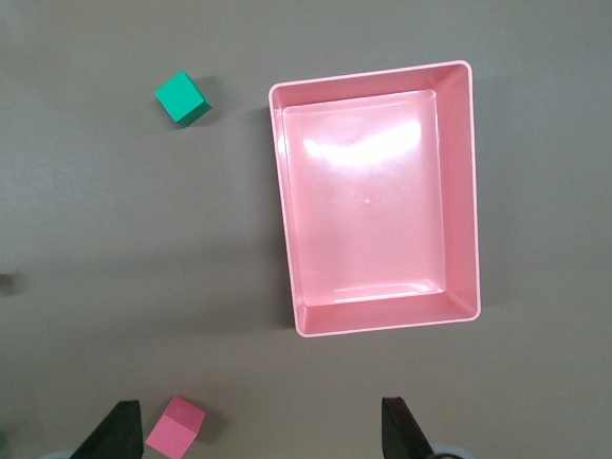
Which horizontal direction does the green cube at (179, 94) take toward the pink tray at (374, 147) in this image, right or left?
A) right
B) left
A) right
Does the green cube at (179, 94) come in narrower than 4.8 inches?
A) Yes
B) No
A) Yes
